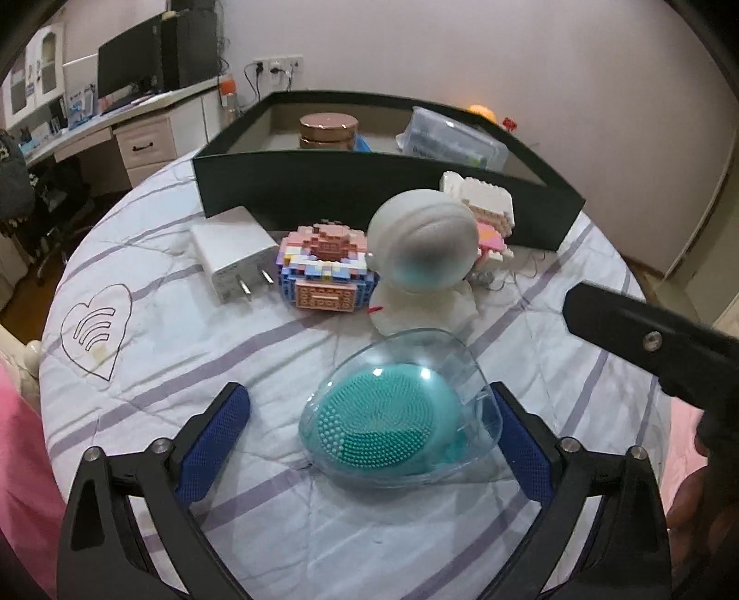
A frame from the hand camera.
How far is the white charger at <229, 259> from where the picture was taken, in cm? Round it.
13 cm.
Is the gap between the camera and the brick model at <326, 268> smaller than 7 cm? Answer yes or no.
No.
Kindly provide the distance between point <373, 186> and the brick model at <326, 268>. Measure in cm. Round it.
6 cm.
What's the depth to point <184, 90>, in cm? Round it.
67 cm.
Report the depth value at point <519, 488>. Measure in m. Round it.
0.09 m.
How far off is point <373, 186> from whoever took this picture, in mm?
155 mm.
